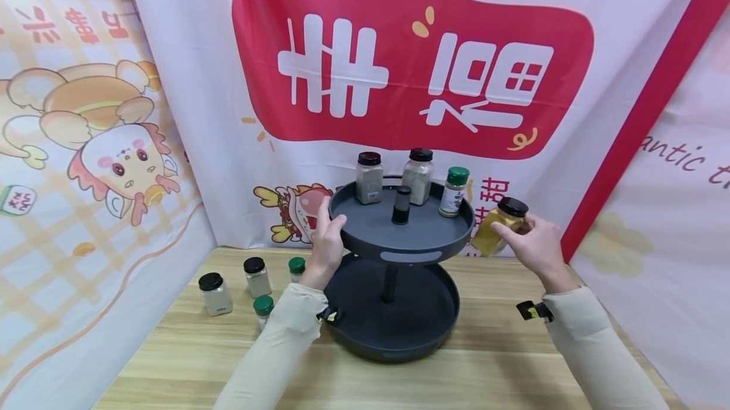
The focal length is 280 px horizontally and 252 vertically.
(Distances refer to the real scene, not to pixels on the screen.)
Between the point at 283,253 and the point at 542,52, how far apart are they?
0.787 meters

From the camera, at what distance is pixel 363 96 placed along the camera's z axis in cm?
57.8

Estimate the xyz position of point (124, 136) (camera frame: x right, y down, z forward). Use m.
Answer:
(-0.440, -0.139, 0.531)

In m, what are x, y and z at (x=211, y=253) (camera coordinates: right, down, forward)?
(-0.438, 0.153, 0.821)

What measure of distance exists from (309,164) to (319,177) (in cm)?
4.7

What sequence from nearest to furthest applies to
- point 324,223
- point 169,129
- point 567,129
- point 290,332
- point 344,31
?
point 290,332
point 324,223
point 344,31
point 567,129
point 169,129

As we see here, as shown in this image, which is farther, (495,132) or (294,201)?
(294,201)

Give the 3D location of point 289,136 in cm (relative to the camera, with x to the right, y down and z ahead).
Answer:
(-16.9, -17.0, 63.6)

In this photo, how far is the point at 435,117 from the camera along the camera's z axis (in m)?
0.615

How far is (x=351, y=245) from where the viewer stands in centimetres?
43.0

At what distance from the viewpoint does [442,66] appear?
1.823 feet

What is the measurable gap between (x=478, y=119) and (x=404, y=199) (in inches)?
11.48

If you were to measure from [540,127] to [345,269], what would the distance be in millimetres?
578

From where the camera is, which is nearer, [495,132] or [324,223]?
[324,223]

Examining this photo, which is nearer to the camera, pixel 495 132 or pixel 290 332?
pixel 290 332

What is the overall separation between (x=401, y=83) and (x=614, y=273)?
0.696 metres

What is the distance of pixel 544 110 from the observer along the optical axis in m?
0.578

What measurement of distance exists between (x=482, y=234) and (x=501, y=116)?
311 millimetres

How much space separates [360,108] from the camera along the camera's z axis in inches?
23.54

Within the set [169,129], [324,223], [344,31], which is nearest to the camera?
[324,223]

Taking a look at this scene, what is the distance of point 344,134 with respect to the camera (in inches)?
25.07

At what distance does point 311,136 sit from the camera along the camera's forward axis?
0.639m

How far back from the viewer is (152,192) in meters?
0.585
